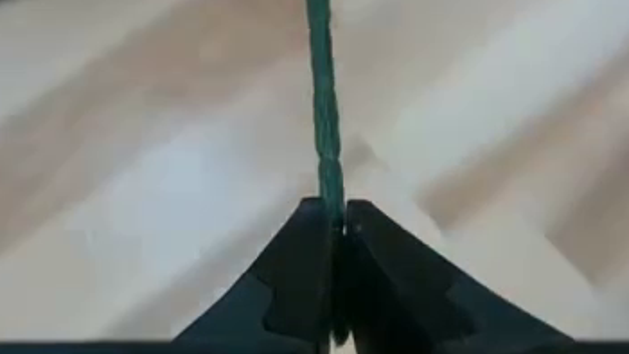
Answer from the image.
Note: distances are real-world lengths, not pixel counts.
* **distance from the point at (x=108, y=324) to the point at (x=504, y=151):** 15.0 centimetres
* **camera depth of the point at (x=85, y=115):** 22.2 centimetres
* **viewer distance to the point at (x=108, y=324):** 19.8 centimetres
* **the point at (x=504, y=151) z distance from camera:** 21.2 centimetres
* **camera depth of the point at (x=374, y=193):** 20.9 centimetres
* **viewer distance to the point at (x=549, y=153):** 21.2 centimetres
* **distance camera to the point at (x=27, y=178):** 21.4 centimetres
